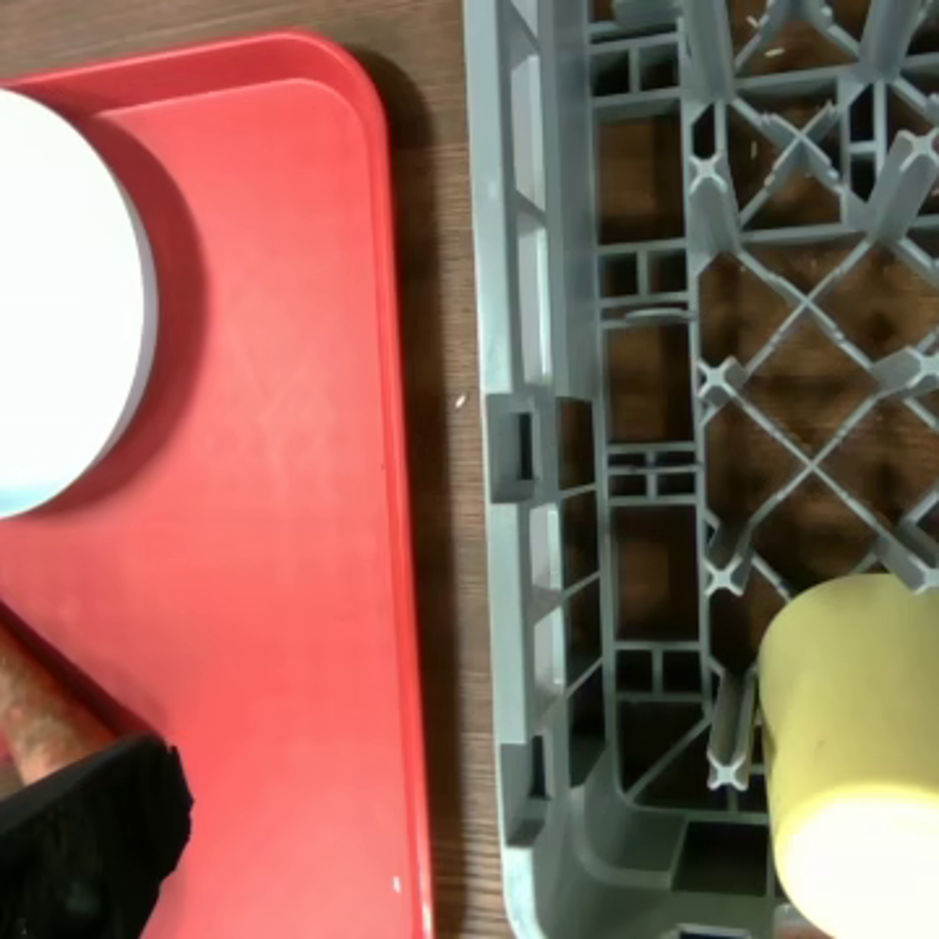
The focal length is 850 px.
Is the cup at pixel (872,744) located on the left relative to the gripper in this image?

no

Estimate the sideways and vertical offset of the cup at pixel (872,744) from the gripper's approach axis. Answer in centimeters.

right by 7.2 / down by 7.6

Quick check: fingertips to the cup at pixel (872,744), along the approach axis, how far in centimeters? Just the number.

8.8

